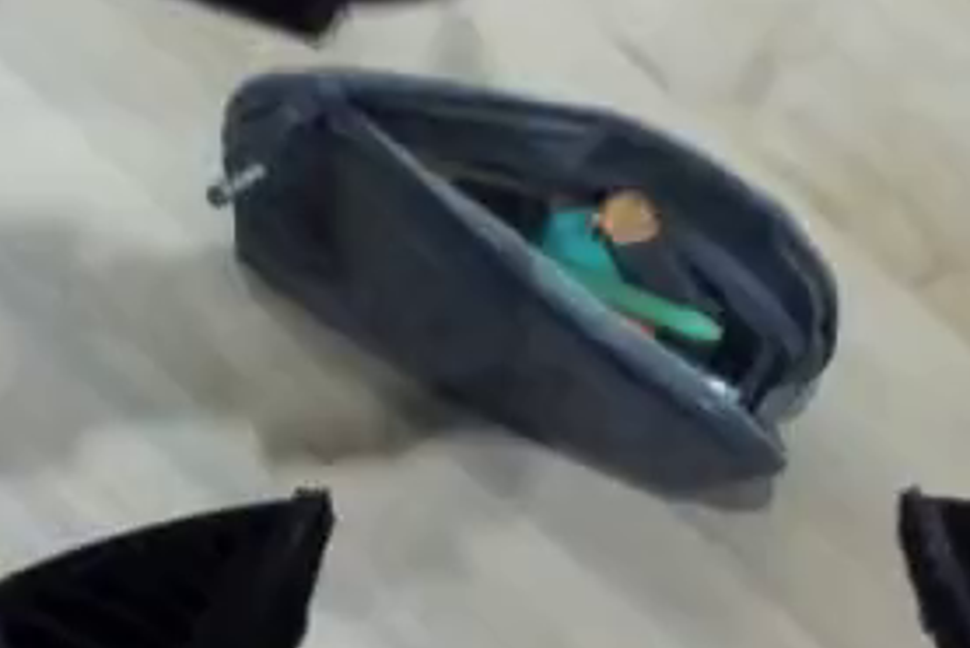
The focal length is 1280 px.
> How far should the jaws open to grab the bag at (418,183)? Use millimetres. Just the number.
120
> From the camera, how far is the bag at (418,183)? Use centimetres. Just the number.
42.2
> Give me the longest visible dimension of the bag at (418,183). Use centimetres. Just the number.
23.4
